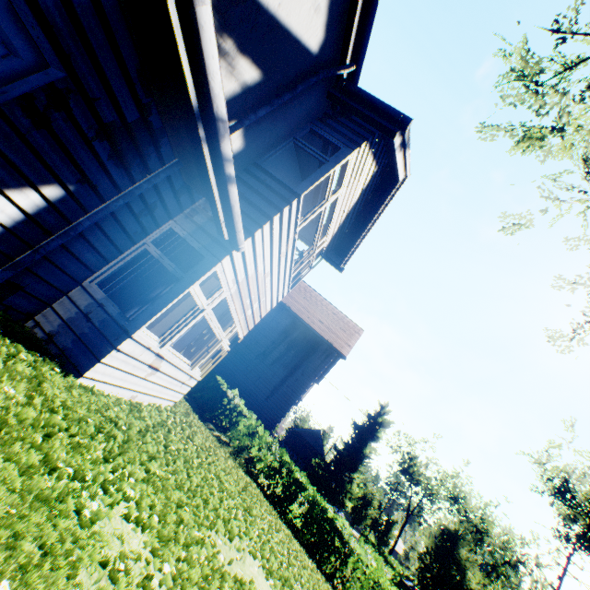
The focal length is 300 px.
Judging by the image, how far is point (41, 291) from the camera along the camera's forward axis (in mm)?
3869

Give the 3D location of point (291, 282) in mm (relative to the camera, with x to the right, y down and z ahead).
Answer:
(-99, -380, 9016)

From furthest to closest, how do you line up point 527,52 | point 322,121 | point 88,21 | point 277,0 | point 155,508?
point 527,52 → point 322,121 → point 277,0 → point 155,508 → point 88,21

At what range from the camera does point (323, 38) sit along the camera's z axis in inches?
189

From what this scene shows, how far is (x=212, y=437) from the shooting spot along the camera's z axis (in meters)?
10.1

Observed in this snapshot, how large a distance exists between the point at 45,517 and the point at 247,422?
413 inches

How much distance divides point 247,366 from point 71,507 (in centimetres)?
1449

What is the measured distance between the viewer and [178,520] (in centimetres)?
370

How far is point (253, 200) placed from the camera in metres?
5.14

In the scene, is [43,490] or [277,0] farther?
[277,0]

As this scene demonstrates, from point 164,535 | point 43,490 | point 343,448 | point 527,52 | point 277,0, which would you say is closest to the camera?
point 43,490

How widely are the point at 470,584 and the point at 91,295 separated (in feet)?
82.0

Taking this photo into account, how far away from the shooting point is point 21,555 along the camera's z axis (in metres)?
1.75

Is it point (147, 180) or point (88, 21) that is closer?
point (88, 21)

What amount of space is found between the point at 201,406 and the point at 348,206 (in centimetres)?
951

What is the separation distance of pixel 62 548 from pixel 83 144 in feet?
11.8

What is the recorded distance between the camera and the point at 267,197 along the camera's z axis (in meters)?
5.19

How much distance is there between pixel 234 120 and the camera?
177 inches

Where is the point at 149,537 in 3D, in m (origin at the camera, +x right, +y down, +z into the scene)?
(-1.50, 2.51, 3.05)

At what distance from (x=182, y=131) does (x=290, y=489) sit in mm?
12041

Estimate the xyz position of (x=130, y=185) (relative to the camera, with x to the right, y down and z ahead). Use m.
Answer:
(-2.15, -1.43, 3.86)

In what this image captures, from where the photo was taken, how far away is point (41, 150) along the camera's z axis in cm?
287

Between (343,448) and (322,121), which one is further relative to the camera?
(343,448)
